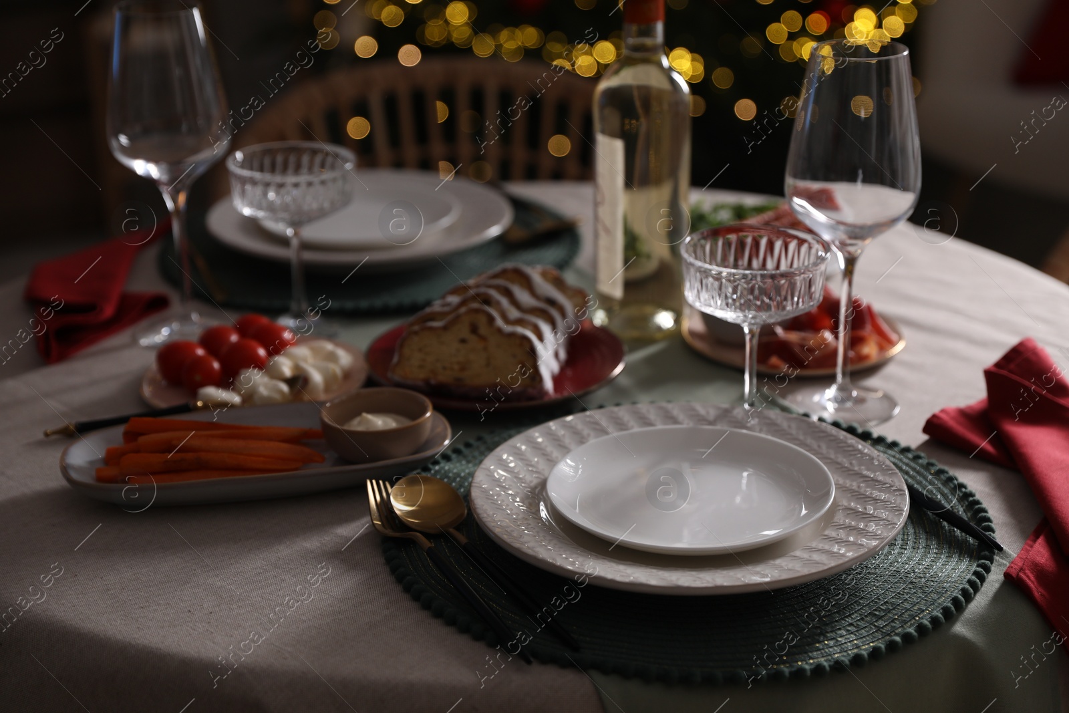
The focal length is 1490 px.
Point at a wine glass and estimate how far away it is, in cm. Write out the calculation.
Position in the image: (852, 181)
Endpoints: (842, 415), (858, 39)
Size in pixels = √((858 - 842)² + (415 - 39)²) = 376 px
Real size ≈ 25.9 cm
Distance from the camera = focal length · real size / size in pixels = 1490 · 25.9 / 376 = 102.6 cm
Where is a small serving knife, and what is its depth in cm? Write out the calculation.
Position in the image: (156, 413)
Endpoints: (45, 434), (306, 383)
Size in pixels = √((306 - 45)² + (434 - 383)²) = 266 px
Real size ≈ 19.0 cm
Distance from the camera = focal length · real size / size in pixels = 1490 · 19.0 / 266 = 106.4 cm
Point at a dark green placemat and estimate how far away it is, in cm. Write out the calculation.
Position in the image: (725, 620)
Endpoints: (417, 599), (977, 590)
Size in pixels = √((977 - 417)² + (599 - 590)²) = 560 px
Real size ≈ 32.0 cm
Distance from the camera = focal length · real size / size in pixels = 1490 · 32.0 / 560 = 85.1 cm
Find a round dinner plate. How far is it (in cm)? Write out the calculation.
Position in the image: (663, 573)
Endpoints: (470, 499), (906, 512)
Size in pixels = √((906 - 470)² + (512 - 499)²) = 436 px
Real size ≈ 26.1 cm
Distance from the camera = focal length · real size / size in pixels = 1490 · 26.1 / 436 = 89.2 cm
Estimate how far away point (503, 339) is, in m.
1.111
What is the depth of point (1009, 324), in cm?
122.8
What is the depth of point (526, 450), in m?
0.977
